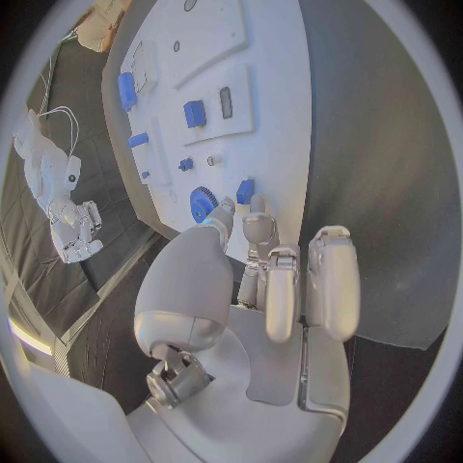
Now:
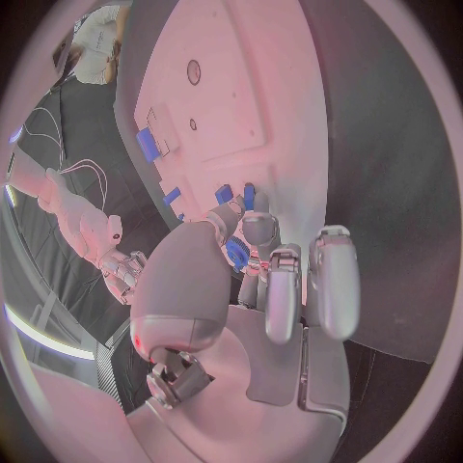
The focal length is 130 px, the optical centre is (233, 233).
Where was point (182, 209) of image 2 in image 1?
[149, 167]
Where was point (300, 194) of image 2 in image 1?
[282, 95]
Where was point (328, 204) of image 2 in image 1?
[314, 107]
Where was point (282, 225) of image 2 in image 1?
[259, 144]
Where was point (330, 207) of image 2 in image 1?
[316, 111]
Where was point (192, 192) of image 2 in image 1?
[160, 137]
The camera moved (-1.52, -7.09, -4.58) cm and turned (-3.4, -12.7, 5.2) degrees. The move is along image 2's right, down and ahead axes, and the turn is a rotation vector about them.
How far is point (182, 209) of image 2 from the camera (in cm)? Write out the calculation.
Same point in image 1: (149, 167)
Lens distortion: too large to triangulate
Depth: about 31.0 cm
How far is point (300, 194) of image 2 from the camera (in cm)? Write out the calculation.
Same point in image 1: (282, 95)
Lens distortion: too large to triangulate
Depth: about 11.1 cm
